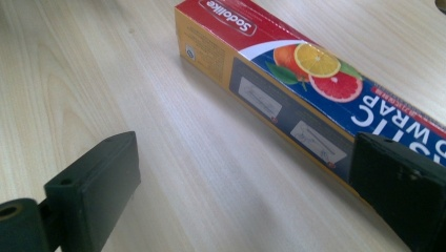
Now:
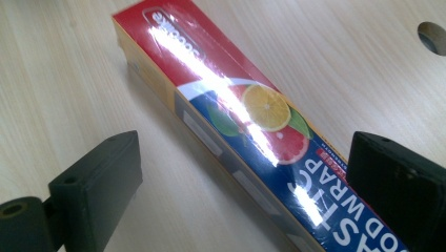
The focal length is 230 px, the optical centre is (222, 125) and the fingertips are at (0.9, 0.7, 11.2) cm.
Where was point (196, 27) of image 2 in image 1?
[244, 6]
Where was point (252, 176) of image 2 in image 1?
[316, 118]
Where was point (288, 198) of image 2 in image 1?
[354, 129]
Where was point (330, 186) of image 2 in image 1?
[392, 116]
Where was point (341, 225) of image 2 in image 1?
[411, 148]
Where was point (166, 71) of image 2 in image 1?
[227, 42]
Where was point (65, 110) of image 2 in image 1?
[134, 96]
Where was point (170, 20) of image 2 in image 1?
[222, 5]
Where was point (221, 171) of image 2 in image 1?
[279, 136]
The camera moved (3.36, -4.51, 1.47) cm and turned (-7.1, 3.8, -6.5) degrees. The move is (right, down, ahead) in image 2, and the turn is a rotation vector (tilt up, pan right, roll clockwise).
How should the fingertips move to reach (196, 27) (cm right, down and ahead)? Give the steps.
Same point in image 1: (244, 6)
Lens distortion: small
Without the rotation = (244, 6) rotated by (7.1, -3.8, 6.5) degrees = (246, -29)
Disparity in y = -29 − 27 = -56 px
Pixels from centre = -29 − 125 = -154 px
Depth = (focal length × move down − pixels from centre × move ahead) ÷ disparity = (230 × (-4.51) − (-154) × 1.47) ÷ (-56) = (-1037.3 − (-226.38)) ÷ (-56) = -810.92 ÷ (-56) = 14.5 cm
Right of the camera = (x − centre x) × depth ÷ focal length = (196 − 222) × 14.5 ÷ 230 = -1.6 cm
Down from the camera = (y − centre y) × depth ÷ focal length = (27 − 125) × 14.5 ÷ 230 = -6.2 cm
From the fingertips = (right, down, depth) − fingertips = (-1.6, -6.2, 14.5) − (0.9, 0.7, 11.2) = (-2.5, -6.9, 3.3) cm
Is that point where the fingertips would close? no
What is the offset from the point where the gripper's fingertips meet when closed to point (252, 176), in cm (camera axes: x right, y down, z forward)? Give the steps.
Same point in image 1: (316, 118)
Lens distortion: small
Without the rotation = (316, 118) rotated by (7.1, -3.8, 6.5) degrees = (301, 100)
Disparity in y = 100 − 176 = -76 px
Pixels from centre = 100 − 125 = -25 px
Depth = (focal length × move down − pixels from centre × move ahead) ÷ disparity = (230 × (-4.51) − (-25) × 1.47) ÷ (-76) = (-1037.3 − (-36.75)) ÷ (-76) = -1000.55 ÷ (-76) = 13.2 cm
Right of the camera = (x − centre x) × depth ÷ focal length = (252 − 222) × 13.2 ÷ 230 = 1.7 cm
Down from the camera = (y − centre y) × depth ÷ focal length = (176 − 125) × 13.2 ÷ 230 = 2.9 cm
From the fingertips = (right, down, depth) − fingertips = (1.7, 2.9, 13.2) − (0.9, 0.7, 11.2) = (0.8, 2.2, 2.0) cm
Is that point where the fingertips would close? no
